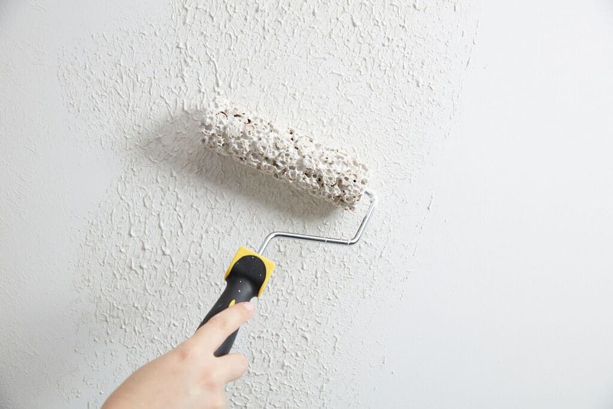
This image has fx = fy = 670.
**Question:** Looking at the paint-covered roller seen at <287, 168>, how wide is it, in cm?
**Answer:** 20.4

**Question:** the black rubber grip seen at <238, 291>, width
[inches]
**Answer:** 1.3

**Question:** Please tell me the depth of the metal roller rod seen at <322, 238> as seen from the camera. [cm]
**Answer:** 77.2

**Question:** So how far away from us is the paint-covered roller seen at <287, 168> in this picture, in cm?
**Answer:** 75.2

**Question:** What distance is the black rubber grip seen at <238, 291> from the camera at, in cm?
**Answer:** 68.0

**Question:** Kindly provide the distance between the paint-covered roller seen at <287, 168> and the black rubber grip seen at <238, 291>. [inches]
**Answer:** 6.1

